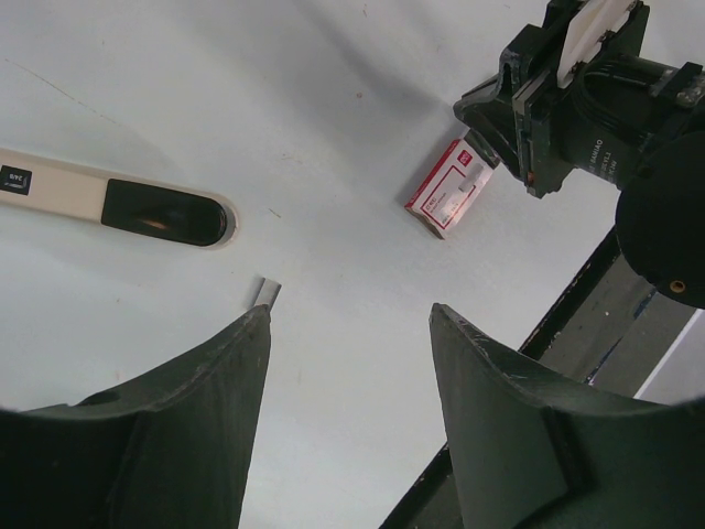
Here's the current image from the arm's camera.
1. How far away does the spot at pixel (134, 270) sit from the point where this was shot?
Roughly 27.3 centimetres.
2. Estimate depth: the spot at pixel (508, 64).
Roughly 20.1 centimetres.
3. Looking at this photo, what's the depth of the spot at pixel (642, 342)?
Roughly 41.1 centimetres.
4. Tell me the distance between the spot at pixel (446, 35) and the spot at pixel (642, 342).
Roughly 33.4 centimetres.
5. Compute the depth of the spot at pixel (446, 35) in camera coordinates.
Roughly 31.9 centimetres.
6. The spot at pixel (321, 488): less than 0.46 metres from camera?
Yes.
